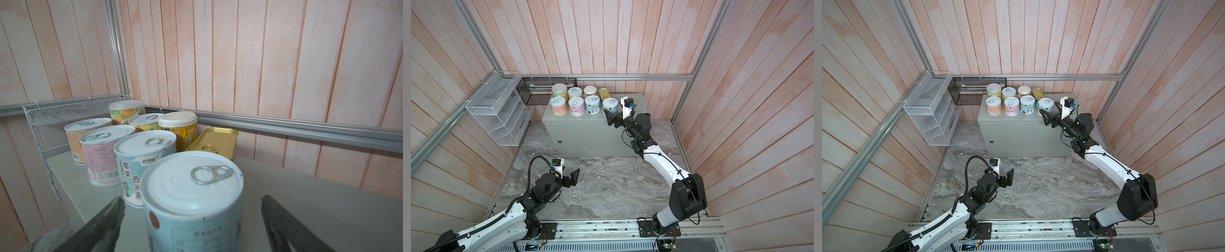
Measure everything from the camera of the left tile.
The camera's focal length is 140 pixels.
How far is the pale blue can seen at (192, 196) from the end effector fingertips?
1.1 centimetres.
